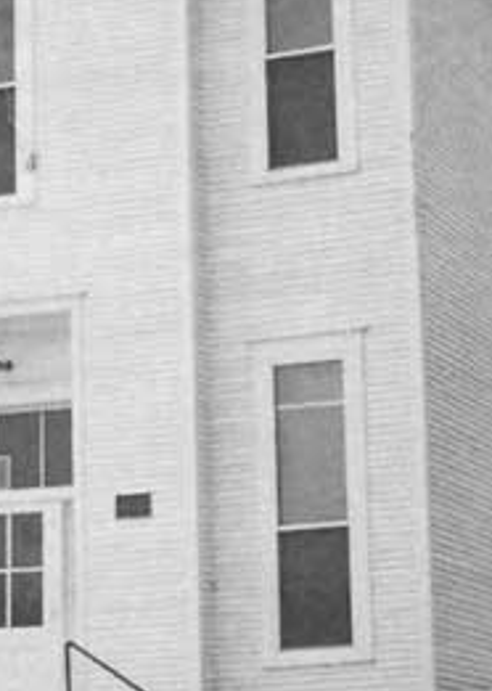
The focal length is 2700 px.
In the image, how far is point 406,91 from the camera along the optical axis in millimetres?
22418

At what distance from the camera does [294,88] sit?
22.9 metres

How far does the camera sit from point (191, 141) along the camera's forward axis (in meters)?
22.9

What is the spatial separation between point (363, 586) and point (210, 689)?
152 cm

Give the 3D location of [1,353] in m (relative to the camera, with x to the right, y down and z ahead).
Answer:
(-2.16, 0.07, 23.77)

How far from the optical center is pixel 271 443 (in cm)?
2230

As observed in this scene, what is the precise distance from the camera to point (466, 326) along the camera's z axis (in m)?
23.2

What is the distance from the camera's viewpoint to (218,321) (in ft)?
74.4

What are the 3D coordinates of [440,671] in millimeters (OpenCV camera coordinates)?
(1547, 2589, 21716)

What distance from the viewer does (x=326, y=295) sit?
22.4 m

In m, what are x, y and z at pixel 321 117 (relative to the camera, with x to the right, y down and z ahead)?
(0.64, -1.92, 22.78)

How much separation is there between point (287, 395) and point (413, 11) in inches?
134

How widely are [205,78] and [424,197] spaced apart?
88.1 inches

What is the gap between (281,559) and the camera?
872 inches

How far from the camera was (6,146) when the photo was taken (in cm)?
2359
